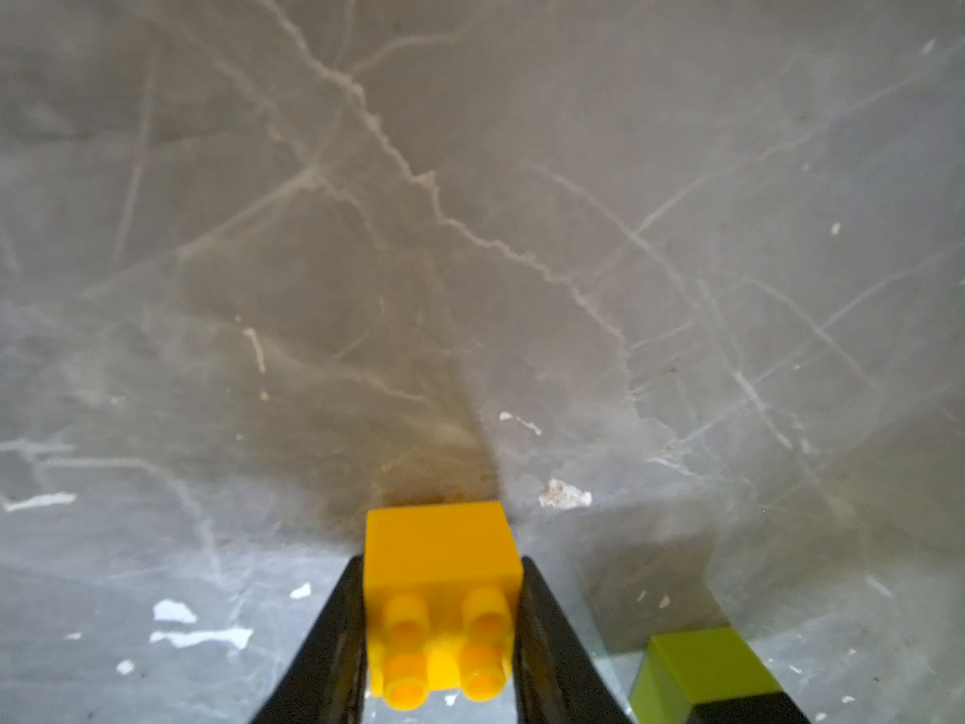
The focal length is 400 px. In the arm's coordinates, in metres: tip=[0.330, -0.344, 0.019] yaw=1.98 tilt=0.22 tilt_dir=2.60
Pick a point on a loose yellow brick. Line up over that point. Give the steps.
Loose yellow brick: pixel (440, 539)
Where the gripper would land: (433, 582)
Gap right in the picture ≈ 0.002 m
Gap up in the picture ≈ 0.014 m
Picture right, in the arm's axes = (cos(yaw), sin(yaw)) = (cos(1.98), sin(1.98)) = (-0.398, 0.917)
Picture up, in the arm's axes = (-sin(yaw), cos(yaw)) = (-0.917, -0.398)
Move = gap right × picture right + gap up × picture up = 0.002 × (-0.398, 0.917) + 0.014 × (-0.917, -0.398) = (-0.014, -0.004) m
New position = tip + move = (0.330, -0.344) + (-0.014, -0.004) = (0.316, -0.348) m
Length of the move = √((-0.014)² + (-0.004)²) = 0.015 m
Lined up already (within 0.02 m)? 0.015 < 0.02, so yes
